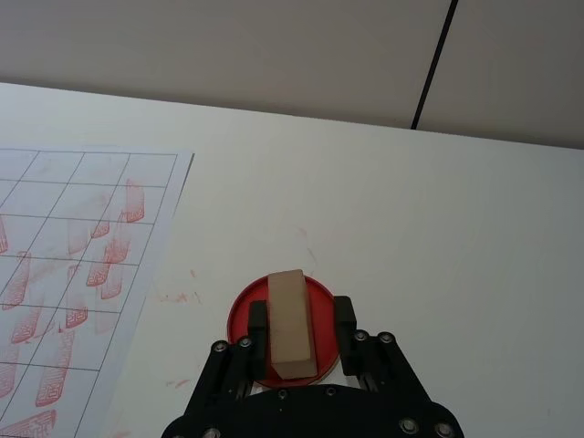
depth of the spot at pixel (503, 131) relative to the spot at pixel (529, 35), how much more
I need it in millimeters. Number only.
57

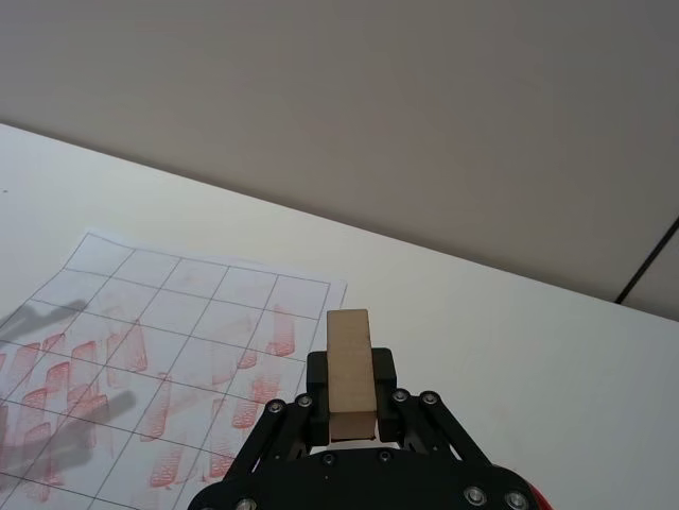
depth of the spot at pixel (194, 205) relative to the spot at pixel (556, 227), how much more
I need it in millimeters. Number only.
48

